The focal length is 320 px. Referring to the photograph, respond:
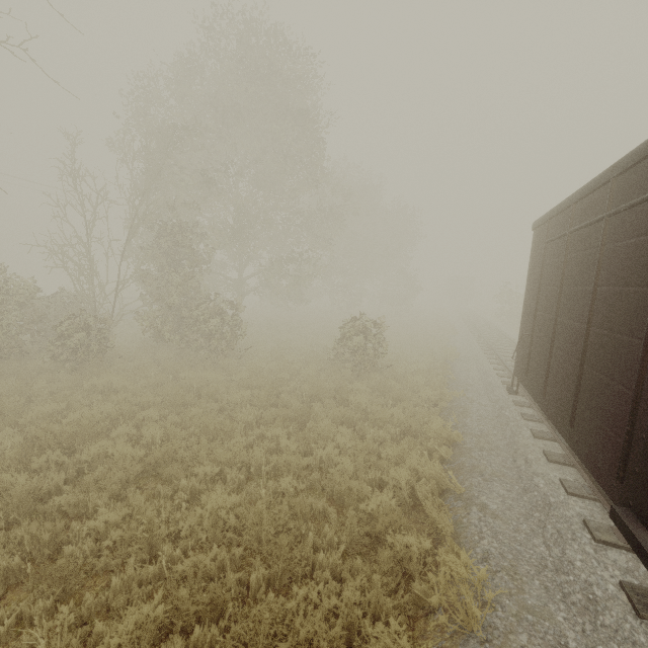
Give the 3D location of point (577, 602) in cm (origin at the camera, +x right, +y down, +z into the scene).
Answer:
(274, 302, 350)

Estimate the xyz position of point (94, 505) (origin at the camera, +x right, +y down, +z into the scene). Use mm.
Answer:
(-3556, 2818, 5023)

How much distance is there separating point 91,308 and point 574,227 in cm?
1466

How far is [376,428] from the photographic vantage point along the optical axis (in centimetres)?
782

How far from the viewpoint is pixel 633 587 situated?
3.55 meters

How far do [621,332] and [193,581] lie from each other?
18.5 ft

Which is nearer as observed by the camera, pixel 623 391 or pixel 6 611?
pixel 623 391

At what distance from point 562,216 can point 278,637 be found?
287 inches

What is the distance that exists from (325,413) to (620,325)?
6.49m

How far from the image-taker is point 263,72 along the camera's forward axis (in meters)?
15.3

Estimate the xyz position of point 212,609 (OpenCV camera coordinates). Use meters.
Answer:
(-1.19, 3.04, 3.46)

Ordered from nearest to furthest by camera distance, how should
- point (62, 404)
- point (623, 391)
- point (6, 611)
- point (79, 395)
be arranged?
point (623, 391)
point (6, 611)
point (62, 404)
point (79, 395)

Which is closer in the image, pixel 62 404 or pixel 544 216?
pixel 544 216

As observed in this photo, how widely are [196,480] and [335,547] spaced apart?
2.63 metres

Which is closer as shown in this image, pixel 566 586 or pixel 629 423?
pixel 629 423

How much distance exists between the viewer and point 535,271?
7.16 m

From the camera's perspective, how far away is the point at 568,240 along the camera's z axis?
526 centimetres

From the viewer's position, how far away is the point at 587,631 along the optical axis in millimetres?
3223

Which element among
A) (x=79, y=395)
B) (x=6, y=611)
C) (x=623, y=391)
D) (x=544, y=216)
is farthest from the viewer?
(x=79, y=395)

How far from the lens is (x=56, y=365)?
10930 mm

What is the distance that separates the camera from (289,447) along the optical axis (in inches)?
278

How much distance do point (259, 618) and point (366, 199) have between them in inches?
1148

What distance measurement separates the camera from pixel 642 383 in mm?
3010
